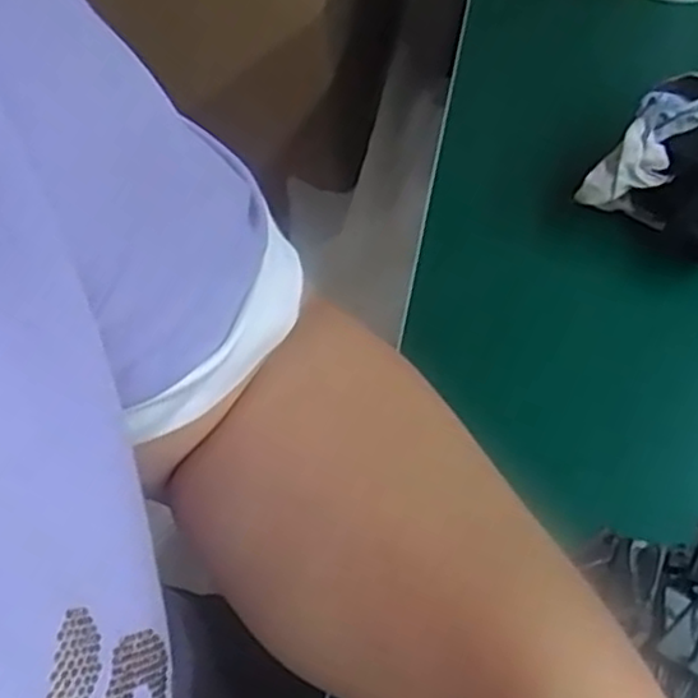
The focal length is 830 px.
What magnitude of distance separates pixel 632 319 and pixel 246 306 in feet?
0.78

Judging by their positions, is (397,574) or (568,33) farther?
(568,33)

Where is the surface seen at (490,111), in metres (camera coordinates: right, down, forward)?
(0.129, -0.215, 0.743)

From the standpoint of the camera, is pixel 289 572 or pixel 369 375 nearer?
pixel 289 572

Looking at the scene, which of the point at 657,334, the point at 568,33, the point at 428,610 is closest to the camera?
the point at 428,610

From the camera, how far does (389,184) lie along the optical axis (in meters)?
0.78

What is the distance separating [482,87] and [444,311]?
1.108 ft

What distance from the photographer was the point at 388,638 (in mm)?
237

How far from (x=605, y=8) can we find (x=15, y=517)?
0.54 metres

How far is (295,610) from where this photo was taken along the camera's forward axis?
0.26m

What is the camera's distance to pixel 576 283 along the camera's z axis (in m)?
0.42

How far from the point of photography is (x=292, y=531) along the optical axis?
0.26 meters

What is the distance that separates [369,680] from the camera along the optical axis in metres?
0.25

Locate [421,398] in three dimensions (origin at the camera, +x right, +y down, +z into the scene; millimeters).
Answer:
(25, 17, 285)

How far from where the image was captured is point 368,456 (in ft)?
0.85

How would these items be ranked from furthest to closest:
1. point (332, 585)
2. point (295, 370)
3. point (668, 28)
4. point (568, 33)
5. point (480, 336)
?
point (568, 33), point (668, 28), point (480, 336), point (295, 370), point (332, 585)

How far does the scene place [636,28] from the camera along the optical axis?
565mm

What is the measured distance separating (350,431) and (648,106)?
0.23 meters

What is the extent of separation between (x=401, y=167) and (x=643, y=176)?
42.3cm

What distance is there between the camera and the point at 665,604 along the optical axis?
0.929 ft

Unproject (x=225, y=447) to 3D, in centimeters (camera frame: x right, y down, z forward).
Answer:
(-3.9, 3.2, 27.3)

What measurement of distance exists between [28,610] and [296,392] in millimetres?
113
